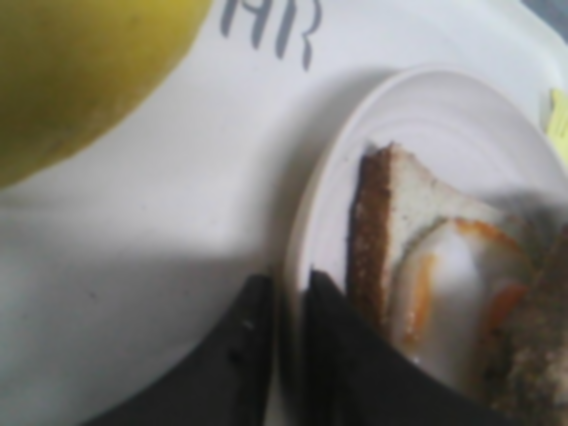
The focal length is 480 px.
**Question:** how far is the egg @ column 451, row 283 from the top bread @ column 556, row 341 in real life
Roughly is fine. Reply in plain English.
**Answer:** I get 3 cm.

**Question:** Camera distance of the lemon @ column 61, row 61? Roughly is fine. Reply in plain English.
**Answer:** Close to 6 cm.

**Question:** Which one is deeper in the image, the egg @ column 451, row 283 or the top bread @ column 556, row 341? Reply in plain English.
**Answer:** The farther one is the egg.

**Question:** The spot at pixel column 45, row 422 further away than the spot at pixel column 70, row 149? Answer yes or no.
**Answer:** yes

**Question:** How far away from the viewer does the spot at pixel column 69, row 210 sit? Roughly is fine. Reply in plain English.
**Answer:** The spot at pixel column 69, row 210 sits about 11 cm away.

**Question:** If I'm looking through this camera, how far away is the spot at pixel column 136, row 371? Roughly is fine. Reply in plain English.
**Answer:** 11 cm from the camera.

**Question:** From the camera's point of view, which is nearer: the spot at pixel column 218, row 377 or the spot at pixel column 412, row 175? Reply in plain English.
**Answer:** The spot at pixel column 218, row 377.

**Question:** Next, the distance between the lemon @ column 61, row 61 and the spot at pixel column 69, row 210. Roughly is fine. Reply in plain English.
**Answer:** I'd say 6 cm.

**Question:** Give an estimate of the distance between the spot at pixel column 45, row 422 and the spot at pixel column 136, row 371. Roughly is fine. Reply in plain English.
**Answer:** My estimate is 2 cm.

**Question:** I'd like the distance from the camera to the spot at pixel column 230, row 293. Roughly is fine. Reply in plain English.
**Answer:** 13 cm or so.

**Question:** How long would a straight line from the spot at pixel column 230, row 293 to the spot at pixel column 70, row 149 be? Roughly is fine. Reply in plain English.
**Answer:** ~7 cm

